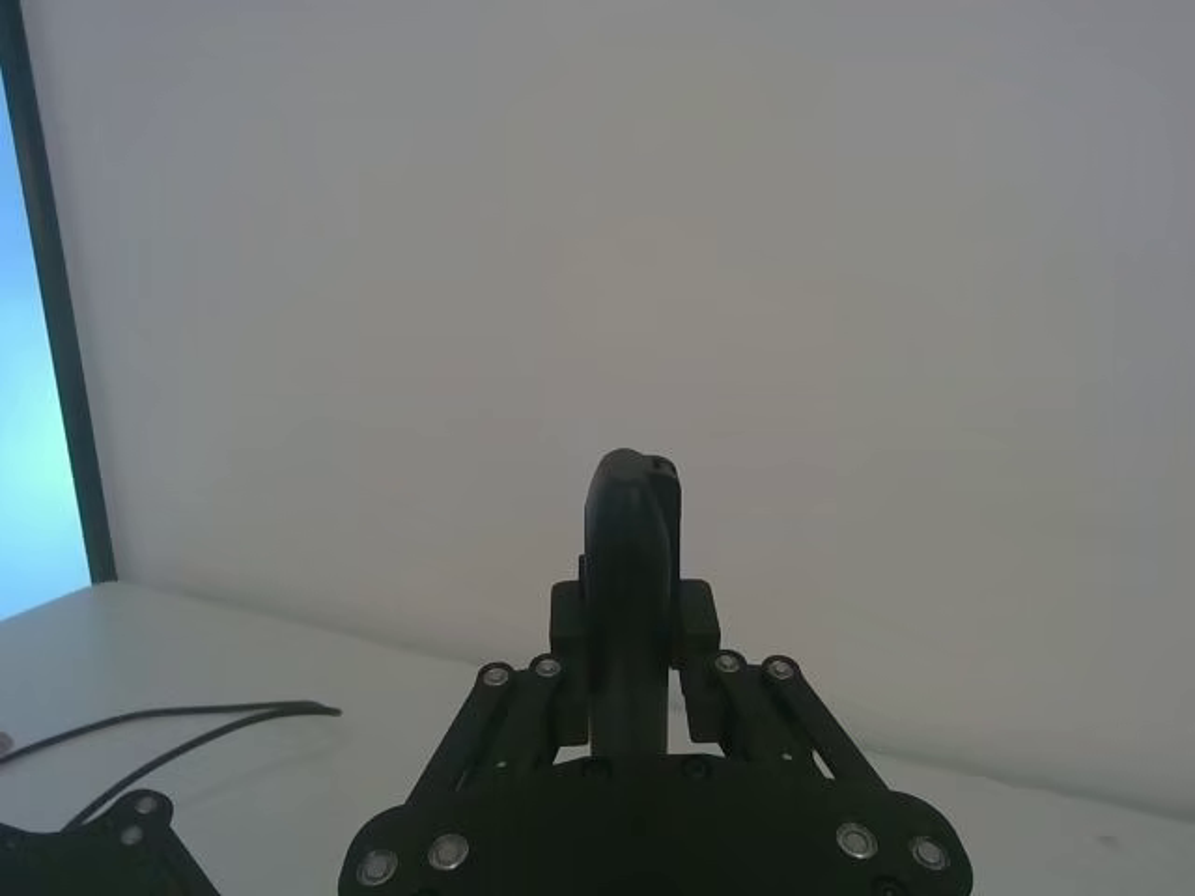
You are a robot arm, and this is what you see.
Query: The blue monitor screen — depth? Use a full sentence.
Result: By my estimate, the blue monitor screen is 0.750 m from the camera.
